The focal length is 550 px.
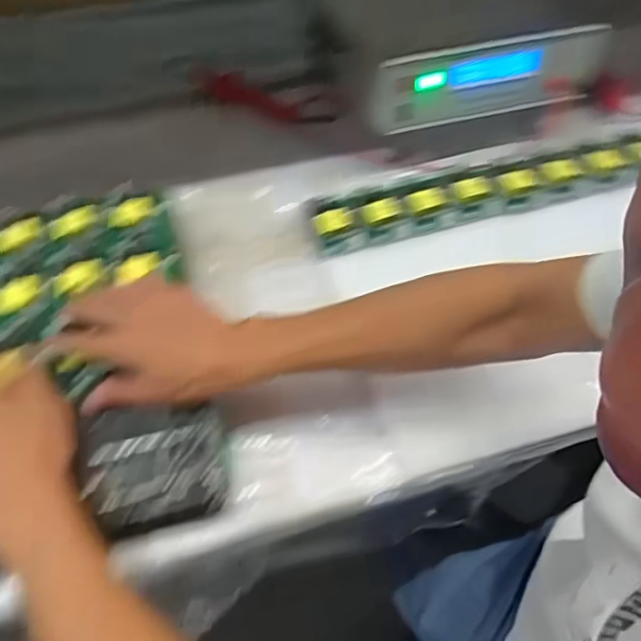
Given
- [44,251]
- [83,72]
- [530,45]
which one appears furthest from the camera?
[83,72]

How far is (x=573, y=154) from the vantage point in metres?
0.67

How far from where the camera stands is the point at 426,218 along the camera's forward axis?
62.8 centimetres

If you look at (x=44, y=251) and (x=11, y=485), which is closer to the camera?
(x=11, y=485)

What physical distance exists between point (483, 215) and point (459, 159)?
0.450 ft

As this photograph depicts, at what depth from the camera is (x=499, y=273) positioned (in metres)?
0.42

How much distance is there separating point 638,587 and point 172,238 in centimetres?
55.0

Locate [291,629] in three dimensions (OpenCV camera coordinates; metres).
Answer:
(-0.057, 0.618, 1.094)

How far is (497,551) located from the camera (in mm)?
614

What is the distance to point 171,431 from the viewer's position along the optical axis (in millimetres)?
468

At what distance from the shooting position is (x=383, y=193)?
2.212 feet

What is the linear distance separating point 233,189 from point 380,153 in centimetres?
21.1

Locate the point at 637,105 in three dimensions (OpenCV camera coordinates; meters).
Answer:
(0.441, -0.298, 0.756)

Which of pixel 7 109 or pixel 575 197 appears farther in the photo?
pixel 7 109

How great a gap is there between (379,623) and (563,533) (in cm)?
71.8

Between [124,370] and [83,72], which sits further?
[83,72]

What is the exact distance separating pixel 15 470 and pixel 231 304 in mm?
276

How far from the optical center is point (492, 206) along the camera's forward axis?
64.1cm

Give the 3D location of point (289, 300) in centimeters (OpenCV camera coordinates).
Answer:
(-3.6, -2.4, 63.1)

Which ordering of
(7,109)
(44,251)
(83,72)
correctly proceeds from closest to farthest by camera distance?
(44,251) < (7,109) < (83,72)

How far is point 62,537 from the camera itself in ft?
1.27

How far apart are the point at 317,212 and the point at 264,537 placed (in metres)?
0.36

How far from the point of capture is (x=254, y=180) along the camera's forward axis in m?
0.71
